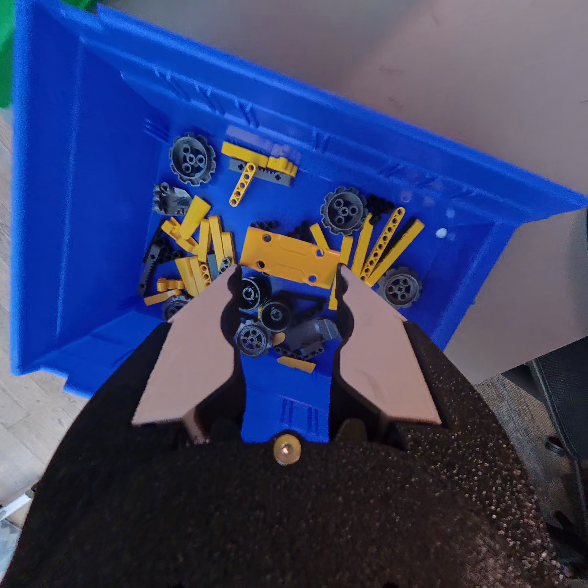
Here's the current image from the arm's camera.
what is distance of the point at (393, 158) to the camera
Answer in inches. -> About 5.5in
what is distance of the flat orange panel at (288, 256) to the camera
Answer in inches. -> About 5.6in
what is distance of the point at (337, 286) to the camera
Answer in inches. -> About 5.1in
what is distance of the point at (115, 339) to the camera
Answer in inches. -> About 8.4in
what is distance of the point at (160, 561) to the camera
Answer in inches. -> About 1.5in
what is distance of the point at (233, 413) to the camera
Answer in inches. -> About 2.9in
